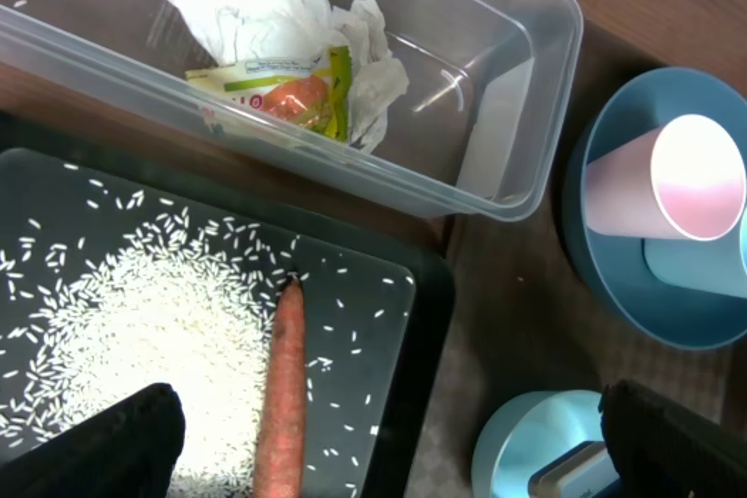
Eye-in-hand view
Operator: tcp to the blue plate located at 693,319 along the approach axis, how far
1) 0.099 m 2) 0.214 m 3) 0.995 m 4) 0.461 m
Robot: 2
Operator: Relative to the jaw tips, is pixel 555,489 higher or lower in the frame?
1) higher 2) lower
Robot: 2
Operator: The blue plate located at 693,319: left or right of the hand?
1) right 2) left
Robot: 1
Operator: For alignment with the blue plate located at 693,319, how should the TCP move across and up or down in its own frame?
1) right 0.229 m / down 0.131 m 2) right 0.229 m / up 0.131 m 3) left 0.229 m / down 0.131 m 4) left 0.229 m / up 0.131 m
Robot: 1
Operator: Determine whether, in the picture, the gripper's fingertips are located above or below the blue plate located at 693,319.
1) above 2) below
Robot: 2
